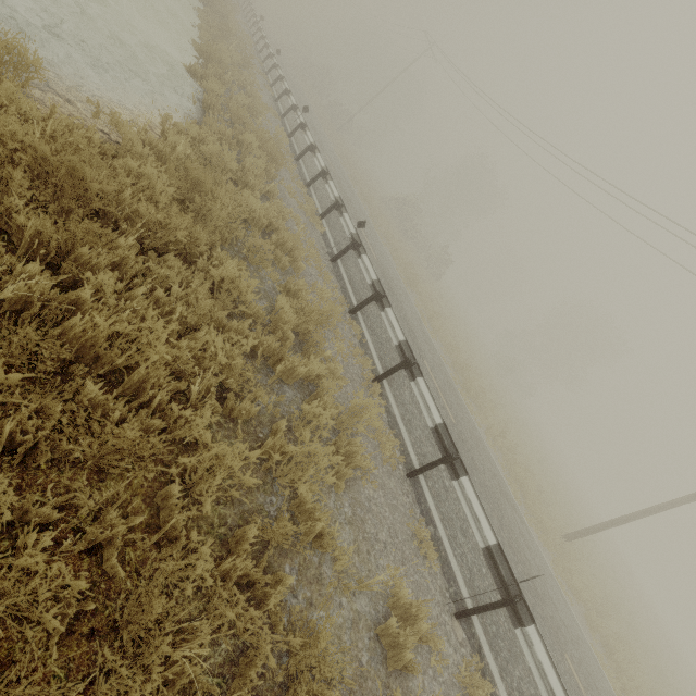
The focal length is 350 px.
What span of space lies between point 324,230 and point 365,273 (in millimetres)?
2507

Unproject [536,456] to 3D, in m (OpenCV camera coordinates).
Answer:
(12.91, 7.40, 23.81)

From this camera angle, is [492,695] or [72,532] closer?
[72,532]

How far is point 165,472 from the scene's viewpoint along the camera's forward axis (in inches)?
116

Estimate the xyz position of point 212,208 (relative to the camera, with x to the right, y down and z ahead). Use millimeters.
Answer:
(-2073, -2140, 5328)

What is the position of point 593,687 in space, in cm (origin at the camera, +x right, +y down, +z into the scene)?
(515, 714, 731)

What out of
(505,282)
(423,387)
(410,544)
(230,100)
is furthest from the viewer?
(505,282)

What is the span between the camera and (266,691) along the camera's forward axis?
8.42ft

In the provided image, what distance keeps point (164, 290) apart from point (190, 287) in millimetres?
283

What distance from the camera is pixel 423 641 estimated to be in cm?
384

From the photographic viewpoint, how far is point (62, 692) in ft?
6.07

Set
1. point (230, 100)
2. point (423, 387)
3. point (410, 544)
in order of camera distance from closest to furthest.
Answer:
point (410, 544) → point (423, 387) → point (230, 100)

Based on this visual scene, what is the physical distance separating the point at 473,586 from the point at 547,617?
3387 mm

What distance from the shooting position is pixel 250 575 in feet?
9.00

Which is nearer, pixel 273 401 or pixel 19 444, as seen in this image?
pixel 19 444

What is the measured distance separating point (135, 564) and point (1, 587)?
33.5 inches

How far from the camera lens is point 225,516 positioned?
10.2 ft

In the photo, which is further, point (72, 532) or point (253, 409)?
point (253, 409)

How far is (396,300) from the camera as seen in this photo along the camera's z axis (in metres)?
12.9

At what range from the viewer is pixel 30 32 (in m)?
4.94
